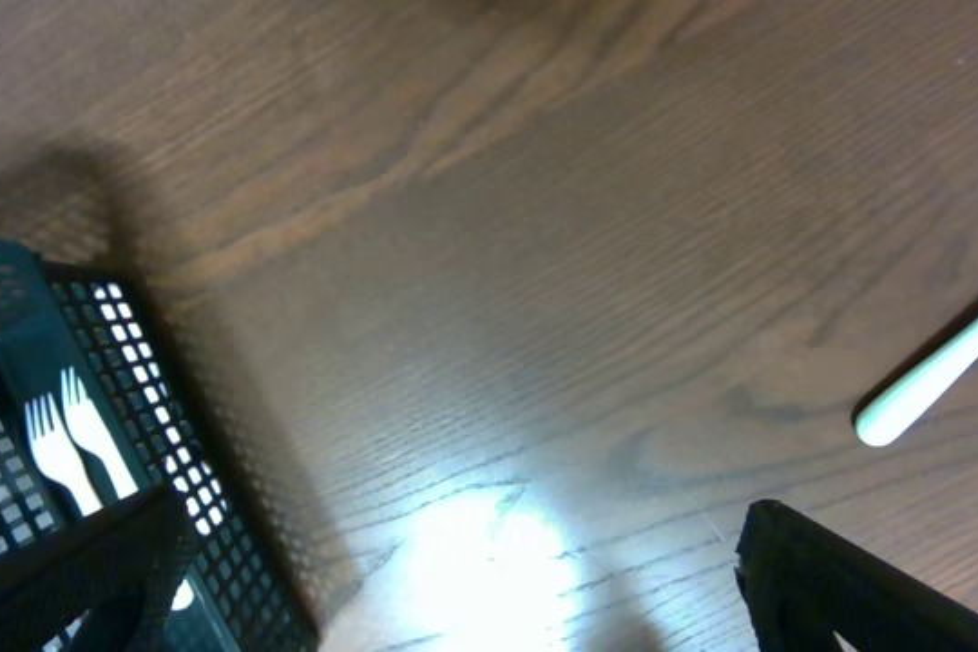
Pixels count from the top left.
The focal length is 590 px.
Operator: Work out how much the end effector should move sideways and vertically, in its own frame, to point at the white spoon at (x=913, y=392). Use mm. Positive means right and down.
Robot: 241, 92
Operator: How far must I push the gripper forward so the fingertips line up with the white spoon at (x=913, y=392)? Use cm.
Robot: 19.8
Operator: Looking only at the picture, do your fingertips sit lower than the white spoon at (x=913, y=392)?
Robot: yes
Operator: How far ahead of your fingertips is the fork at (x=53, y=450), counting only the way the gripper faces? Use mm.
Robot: 210
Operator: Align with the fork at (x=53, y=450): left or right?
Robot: left
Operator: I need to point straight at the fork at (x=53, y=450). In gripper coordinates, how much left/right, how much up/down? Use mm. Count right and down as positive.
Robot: -243, 141
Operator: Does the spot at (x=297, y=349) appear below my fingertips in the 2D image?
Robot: no
